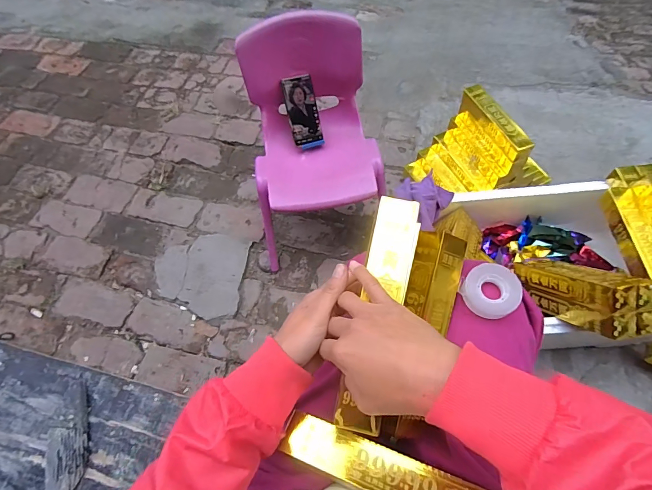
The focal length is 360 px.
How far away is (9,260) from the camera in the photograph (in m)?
1.082

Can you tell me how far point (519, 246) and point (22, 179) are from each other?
155.4 centimetres

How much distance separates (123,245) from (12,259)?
1.098 ft

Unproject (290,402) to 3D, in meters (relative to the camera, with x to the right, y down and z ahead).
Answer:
(-0.033, 0.151, 0.343)

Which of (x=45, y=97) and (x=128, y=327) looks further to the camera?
(x=45, y=97)

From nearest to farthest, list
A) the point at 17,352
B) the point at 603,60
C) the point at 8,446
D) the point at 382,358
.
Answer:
the point at 382,358 → the point at 8,446 → the point at 17,352 → the point at 603,60

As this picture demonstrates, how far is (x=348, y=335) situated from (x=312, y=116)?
2.202 feet

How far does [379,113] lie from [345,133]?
38.3 cm

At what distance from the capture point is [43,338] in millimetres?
959

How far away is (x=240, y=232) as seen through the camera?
1.052 meters

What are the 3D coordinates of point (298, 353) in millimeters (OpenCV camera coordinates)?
(-26, 102, 335)

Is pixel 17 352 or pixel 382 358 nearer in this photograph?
pixel 382 358

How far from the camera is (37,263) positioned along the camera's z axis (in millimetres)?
1070

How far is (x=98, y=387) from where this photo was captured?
0.871 meters

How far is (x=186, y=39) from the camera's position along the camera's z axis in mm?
1481

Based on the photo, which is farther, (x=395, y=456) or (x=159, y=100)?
(x=159, y=100)

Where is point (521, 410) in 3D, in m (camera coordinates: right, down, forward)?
(0.120, 0.101, 0.218)

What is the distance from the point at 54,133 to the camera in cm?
129.8

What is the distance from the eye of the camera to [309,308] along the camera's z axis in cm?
35.2

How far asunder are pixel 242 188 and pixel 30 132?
0.864 metres

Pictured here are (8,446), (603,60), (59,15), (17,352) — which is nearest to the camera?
(8,446)

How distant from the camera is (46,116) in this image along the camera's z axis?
4.428ft

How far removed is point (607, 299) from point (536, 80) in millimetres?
956
